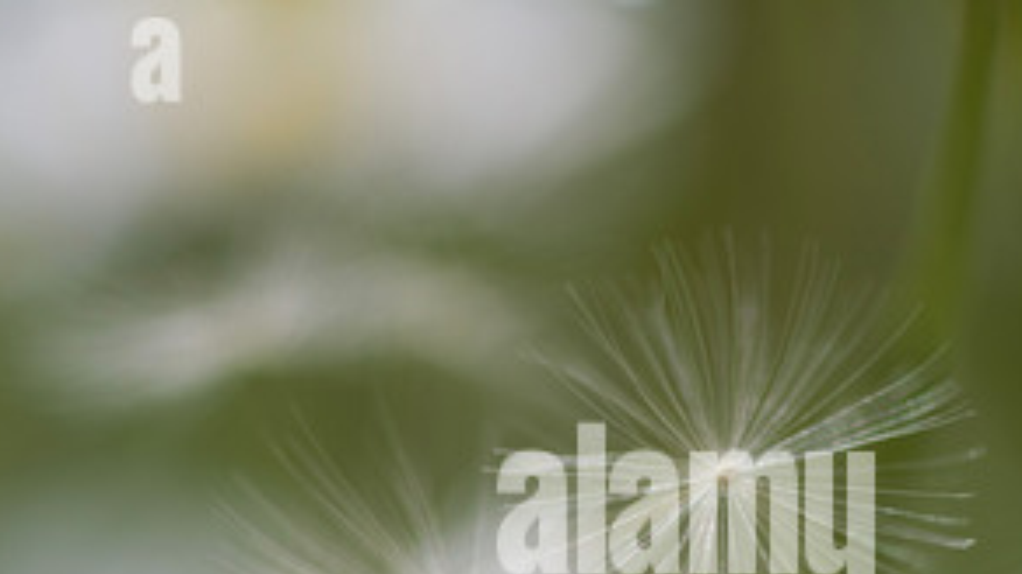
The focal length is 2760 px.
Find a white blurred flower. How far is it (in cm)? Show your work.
Location: (281, 323)
Opposite edges: (43, 351), (526, 309)
Span in pixels = sqrt((526 - 43)^2 + (351 - 309)^2) = 485 px
Real span ≈ 1.9 cm
Depth = focal length * real span / span in pixels = 2760 * 1.9 / 485 = 10.8 cm
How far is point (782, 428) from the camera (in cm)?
8.2
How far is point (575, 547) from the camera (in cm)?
8.2
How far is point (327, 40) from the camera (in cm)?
12.8
